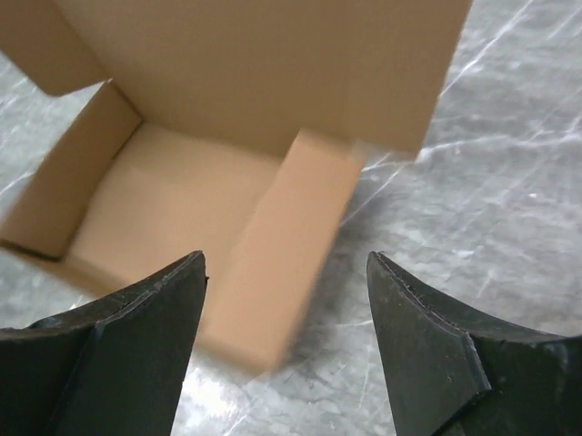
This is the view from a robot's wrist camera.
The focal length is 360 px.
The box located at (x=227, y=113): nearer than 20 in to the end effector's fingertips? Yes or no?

Yes.

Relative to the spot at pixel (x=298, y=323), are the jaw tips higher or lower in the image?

Higher.

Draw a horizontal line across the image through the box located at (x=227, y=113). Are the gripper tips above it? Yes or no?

No.

